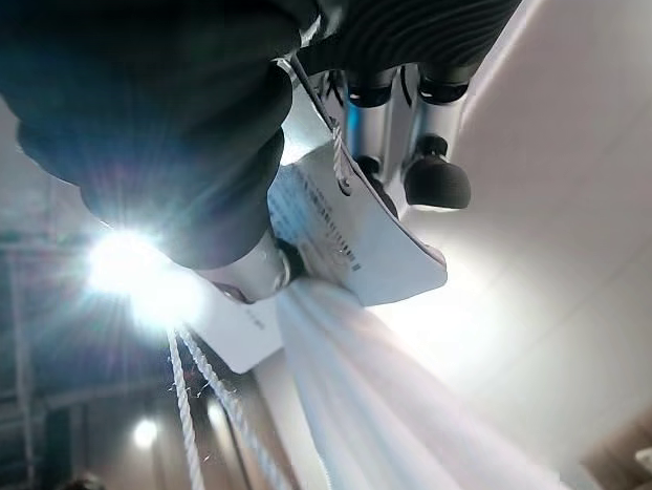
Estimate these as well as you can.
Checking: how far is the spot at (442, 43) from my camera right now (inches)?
The estimated depth of the spot at (442, 43) from the camera is 3.1 inches.

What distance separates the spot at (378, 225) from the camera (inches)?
Judging by eye, the spot at (378, 225) is 5.0 inches from the camera.

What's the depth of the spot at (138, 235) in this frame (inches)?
From the viewpoint of this photo, the spot at (138, 235) is 3.3 inches away.

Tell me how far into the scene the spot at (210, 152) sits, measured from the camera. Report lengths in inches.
The camera sees the spot at (210, 152) at a depth of 2.7 inches.

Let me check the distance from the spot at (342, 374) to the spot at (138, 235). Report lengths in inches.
Going straight from the spot at (342, 374) to the spot at (138, 235) covers 3.1 inches.

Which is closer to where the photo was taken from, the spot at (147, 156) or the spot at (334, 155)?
Comparing the spot at (147, 156) with the spot at (334, 155), the nearer to the camera is the spot at (147, 156).

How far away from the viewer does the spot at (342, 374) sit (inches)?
The estimated depth of the spot at (342, 374) from the camera is 4.5 inches.

